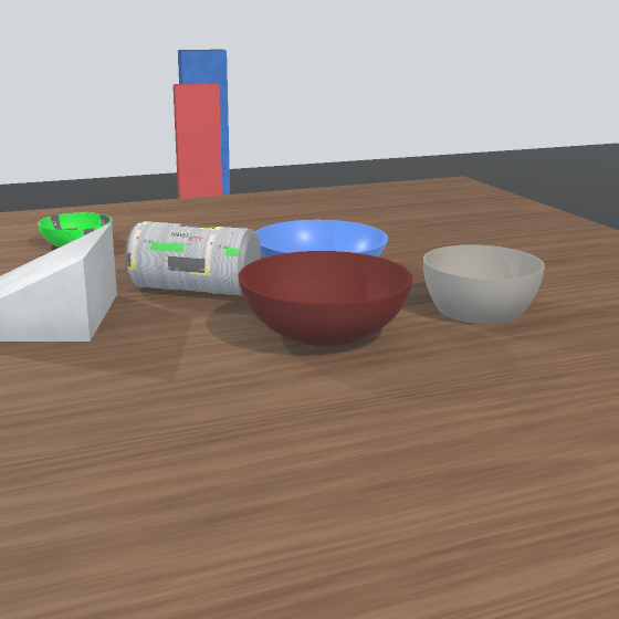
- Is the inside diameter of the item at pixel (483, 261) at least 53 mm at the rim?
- yes
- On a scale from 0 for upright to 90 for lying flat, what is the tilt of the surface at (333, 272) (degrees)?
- 25°
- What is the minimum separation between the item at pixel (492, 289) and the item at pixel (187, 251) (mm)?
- 165 mm
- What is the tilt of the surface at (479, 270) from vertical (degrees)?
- 19°
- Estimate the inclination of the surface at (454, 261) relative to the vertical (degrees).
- 12°
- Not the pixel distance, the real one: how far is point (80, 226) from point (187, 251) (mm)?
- 285 mm
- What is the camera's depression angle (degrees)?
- 20°
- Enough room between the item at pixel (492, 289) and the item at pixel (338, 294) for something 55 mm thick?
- no
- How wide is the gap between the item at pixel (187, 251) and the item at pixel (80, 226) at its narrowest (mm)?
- 121 mm
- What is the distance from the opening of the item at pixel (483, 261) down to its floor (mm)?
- 46 mm
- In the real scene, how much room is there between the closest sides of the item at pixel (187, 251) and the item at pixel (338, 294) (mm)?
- 31 mm
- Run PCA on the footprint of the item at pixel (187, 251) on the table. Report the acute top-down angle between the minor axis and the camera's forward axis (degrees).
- 13°
